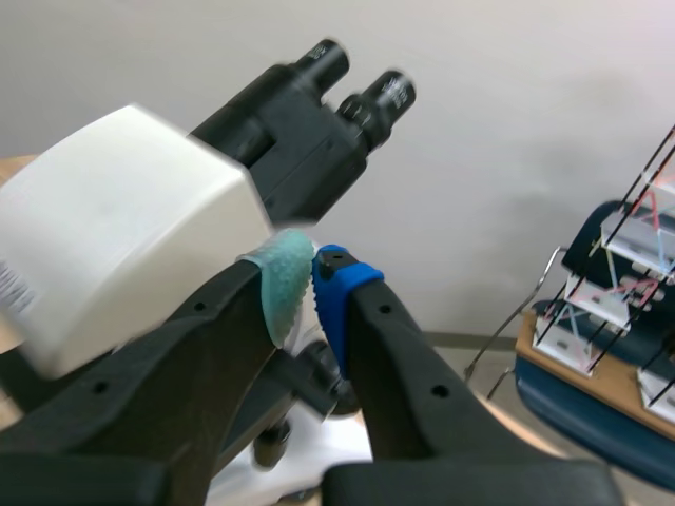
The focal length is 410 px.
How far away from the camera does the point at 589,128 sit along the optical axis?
3.936 feet

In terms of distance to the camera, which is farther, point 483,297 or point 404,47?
point 483,297

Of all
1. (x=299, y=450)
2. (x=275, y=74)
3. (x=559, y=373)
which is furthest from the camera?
(x=559, y=373)

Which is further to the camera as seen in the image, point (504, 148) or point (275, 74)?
point (504, 148)

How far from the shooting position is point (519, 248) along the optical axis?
141.8cm

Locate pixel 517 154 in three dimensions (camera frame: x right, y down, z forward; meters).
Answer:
(0.515, -0.288, 1.224)

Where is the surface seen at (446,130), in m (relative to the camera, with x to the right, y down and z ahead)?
(0.286, -0.338, 1.154)

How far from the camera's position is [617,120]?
119.7 centimetres

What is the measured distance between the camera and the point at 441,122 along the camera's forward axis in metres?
1.139

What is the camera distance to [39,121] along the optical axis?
992 millimetres

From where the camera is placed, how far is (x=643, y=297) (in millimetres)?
1107

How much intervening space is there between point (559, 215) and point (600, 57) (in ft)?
1.598

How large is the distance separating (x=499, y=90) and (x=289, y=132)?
1056 mm

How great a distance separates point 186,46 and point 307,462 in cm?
93.1

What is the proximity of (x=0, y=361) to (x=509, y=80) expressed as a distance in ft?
3.904

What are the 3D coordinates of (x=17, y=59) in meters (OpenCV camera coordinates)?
(-0.730, -0.427, 0.909)

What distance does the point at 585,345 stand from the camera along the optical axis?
1184 mm

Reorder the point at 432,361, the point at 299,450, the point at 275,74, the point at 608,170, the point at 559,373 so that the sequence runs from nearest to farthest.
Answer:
1. the point at 432,361
2. the point at 275,74
3. the point at 299,450
4. the point at 559,373
5. the point at 608,170

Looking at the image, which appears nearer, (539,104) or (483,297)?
(539,104)

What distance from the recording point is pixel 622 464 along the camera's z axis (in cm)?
95.8

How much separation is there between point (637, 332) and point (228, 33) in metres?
1.398

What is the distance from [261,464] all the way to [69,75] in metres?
1.019

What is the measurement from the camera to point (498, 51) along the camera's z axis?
1.041 m
